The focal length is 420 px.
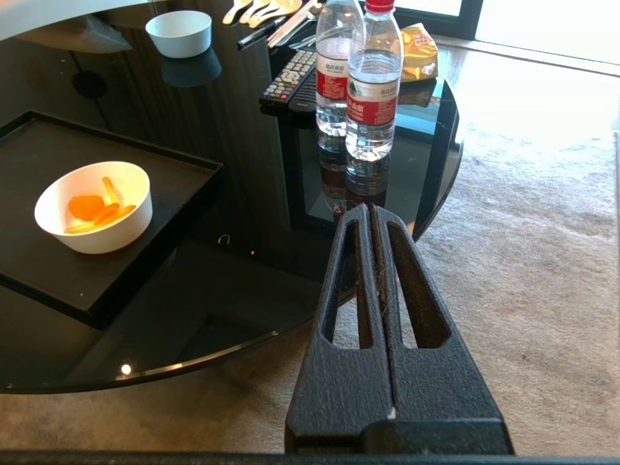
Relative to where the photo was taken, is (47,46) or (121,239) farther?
(47,46)

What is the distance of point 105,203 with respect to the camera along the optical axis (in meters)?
0.52

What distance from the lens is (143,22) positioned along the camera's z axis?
2.986 feet

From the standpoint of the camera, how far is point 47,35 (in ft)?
2.91

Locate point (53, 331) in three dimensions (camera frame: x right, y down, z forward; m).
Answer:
(-0.250, 0.097, 0.420)

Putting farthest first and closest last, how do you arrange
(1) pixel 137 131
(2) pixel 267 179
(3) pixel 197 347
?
(1) pixel 137 131
(2) pixel 267 179
(3) pixel 197 347

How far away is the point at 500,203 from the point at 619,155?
0.48 m

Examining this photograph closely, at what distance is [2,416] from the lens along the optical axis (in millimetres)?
807

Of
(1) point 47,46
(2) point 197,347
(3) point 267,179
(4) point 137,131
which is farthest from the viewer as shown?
(1) point 47,46

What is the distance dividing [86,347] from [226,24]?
736 millimetres

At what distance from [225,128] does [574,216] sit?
96.2cm

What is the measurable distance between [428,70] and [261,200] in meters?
0.38

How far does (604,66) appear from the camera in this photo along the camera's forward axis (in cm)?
158.6

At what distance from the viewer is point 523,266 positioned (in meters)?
0.97

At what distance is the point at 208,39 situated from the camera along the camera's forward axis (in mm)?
805

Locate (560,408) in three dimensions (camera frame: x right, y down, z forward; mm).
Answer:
(476, 335, 748)

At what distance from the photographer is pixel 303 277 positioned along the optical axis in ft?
1.43

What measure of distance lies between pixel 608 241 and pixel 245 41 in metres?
1.00

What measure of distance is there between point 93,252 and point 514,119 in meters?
1.37

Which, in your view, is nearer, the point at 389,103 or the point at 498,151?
the point at 389,103

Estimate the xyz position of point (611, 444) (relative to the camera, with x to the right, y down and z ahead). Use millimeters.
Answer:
(544, 383, 702)

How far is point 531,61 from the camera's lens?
1.64 meters

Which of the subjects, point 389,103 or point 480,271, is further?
point 480,271
